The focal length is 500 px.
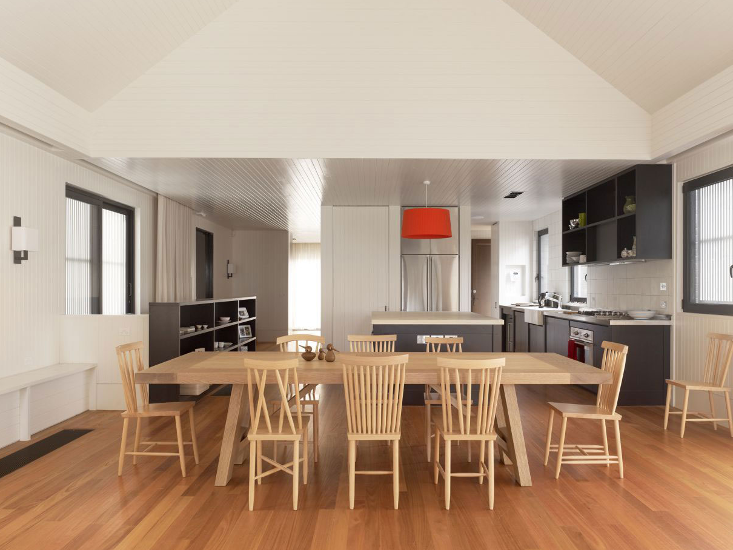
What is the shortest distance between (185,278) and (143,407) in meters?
4.37

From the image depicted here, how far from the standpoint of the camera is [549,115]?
483 centimetres

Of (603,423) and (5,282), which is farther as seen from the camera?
(5,282)

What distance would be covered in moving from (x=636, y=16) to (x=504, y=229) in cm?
589

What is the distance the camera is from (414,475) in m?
3.38

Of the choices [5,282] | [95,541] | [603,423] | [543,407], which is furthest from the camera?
[543,407]

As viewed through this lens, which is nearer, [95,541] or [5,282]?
[95,541]

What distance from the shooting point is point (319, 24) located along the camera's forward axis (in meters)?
4.76

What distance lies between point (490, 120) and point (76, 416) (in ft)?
16.3

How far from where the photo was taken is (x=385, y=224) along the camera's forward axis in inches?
314

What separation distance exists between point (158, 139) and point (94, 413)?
2794 millimetres

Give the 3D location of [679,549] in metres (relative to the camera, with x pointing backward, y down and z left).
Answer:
(-2.40, 1.32, -1.50)

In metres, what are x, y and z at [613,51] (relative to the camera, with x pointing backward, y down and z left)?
(-4.38, -1.96, -2.16)

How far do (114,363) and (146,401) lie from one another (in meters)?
1.79

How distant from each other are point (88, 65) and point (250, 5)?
1540 millimetres

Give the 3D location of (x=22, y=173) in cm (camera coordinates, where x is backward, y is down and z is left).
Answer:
(-446, -89, 301)

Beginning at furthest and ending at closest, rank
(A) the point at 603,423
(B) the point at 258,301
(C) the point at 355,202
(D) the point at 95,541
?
1. (B) the point at 258,301
2. (C) the point at 355,202
3. (A) the point at 603,423
4. (D) the point at 95,541

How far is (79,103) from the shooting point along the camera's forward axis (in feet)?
15.2

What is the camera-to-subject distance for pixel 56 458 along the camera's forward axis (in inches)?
149

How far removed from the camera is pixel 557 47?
478 centimetres

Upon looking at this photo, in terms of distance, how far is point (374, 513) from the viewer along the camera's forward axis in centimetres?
281

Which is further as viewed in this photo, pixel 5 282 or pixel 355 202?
pixel 355 202

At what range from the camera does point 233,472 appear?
3.45 meters
